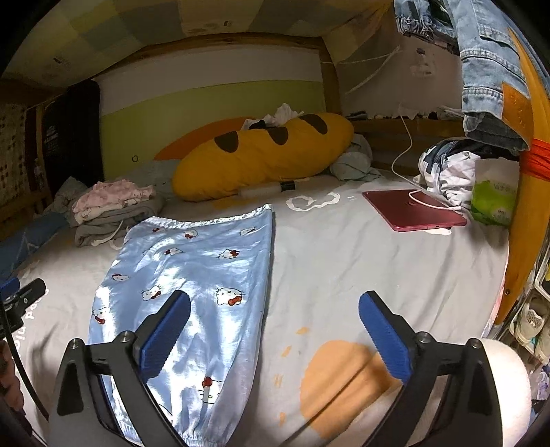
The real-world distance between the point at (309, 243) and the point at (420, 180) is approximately five hundred thirty-five millimetres.
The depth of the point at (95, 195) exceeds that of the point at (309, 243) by one hundred nine millimetres.
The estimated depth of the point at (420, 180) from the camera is five hundred seventy-two millimetres.
